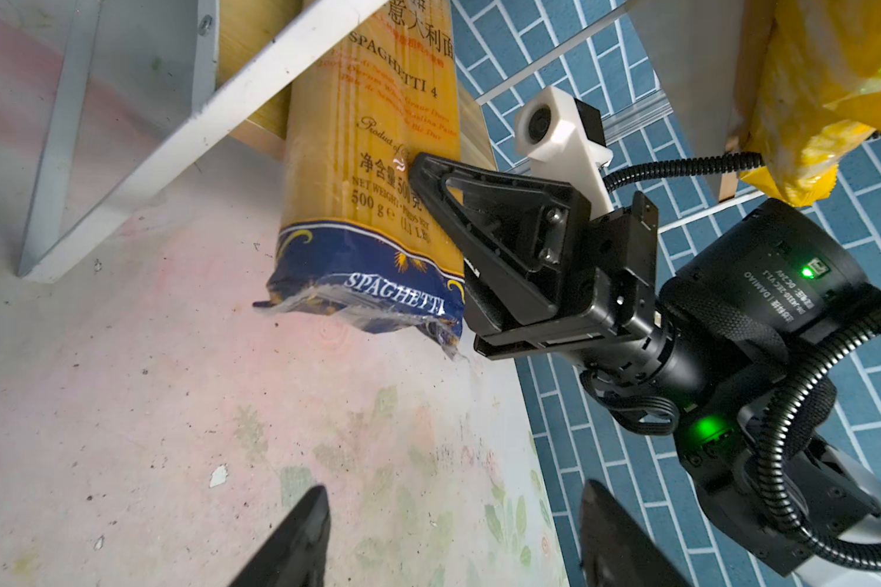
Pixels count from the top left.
(1) tool tip to the blue-ended pack @ <368, 141>, in tool frame
[a] 2.9cm to the right / 6.2cm up / 8.7cm forward [b] 2.9cm to the right / 6.2cm down / 8.7cm forward [c] 2.9cm to the left / 6.2cm down / 8.7cm forward [d] 2.9cm to the left / 6.2cm up / 8.7cm forward
Solution: d
